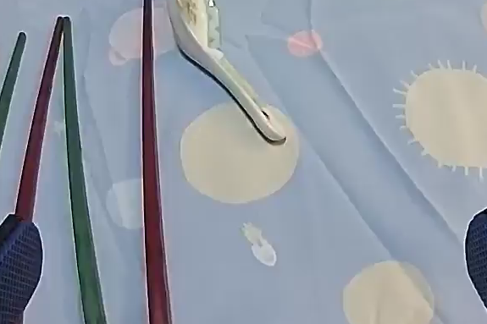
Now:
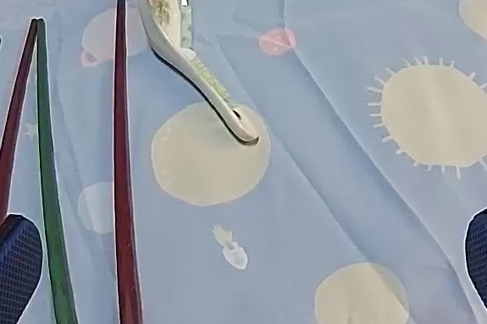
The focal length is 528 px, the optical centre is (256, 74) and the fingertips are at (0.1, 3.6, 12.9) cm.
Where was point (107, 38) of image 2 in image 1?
[134, 37]
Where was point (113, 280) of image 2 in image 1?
[142, 276]
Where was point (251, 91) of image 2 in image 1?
[279, 92]
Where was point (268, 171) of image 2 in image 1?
[296, 170]
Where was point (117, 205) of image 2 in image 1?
[146, 201]
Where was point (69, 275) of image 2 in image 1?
[97, 271]
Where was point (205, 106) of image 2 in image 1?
[233, 105]
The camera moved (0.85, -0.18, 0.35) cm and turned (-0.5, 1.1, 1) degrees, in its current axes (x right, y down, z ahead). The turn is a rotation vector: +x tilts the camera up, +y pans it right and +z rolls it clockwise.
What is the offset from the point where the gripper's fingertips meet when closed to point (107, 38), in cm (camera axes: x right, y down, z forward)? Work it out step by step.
Same point in image 1: (134, 37)
Lens distortion: too large to triangulate
Estimated depth ≈ 27.6 cm
Right of the camera ≈ -8.1 cm
Down from the camera ≈ -1.9 cm
From the fingertips = (right, down, depth) − fingertips = (-8.1, -1.9, 27.6) − (0.1, 3.6, 12.9) = (-8.2, -5.5, 14.7) cm
If I closed now, would that point be between the fingertips? no
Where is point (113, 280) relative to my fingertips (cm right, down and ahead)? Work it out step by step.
Same point in image 1: (142, 276)
Lens distortion: too large to triangulate
Estimated depth ≈ 18.2 cm
Right of the camera ≈ -5.4 cm
Down from the camera ≈ 7.7 cm
From the fingertips = (right, down, depth) − fingertips = (-5.4, 7.7, 18.2) − (0.1, 3.6, 12.9) = (-5.5, 4.1, 5.3) cm
If I closed now, would that point be between the fingertips? no
